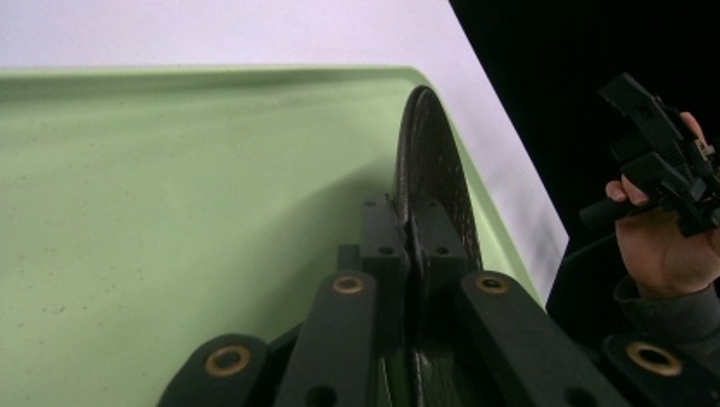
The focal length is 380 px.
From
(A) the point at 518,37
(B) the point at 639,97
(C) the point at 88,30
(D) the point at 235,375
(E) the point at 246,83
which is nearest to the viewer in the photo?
(D) the point at 235,375

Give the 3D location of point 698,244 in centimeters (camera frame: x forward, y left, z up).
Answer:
(32.5, -29.6, -3.6)

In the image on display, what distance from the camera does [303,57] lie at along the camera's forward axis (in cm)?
23.2

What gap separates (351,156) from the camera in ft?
0.745

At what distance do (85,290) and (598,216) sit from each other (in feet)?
1.389

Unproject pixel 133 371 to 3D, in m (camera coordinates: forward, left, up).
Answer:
(0.112, 0.068, -0.051)

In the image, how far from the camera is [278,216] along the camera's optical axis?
0.172 meters

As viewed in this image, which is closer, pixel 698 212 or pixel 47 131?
pixel 47 131

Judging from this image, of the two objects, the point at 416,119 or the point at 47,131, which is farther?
the point at 416,119

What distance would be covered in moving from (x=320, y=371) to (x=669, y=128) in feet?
1.260

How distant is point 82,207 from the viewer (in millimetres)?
116

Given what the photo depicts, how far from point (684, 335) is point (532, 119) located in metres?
0.697

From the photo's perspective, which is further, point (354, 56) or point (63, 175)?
point (354, 56)

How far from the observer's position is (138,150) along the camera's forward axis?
13.5cm

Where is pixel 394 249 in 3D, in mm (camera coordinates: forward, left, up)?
(85, -8, -10)

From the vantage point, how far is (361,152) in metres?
0.235

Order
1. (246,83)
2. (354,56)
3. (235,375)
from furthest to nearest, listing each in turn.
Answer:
(354,56), (246,83), (235,375)

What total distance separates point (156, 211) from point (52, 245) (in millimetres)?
31

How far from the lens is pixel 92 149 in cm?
12.4

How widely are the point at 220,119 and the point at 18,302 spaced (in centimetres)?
9.6

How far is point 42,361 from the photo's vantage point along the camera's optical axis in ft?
0.323

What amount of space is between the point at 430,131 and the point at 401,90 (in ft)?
0.428

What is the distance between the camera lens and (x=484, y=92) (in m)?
0.486
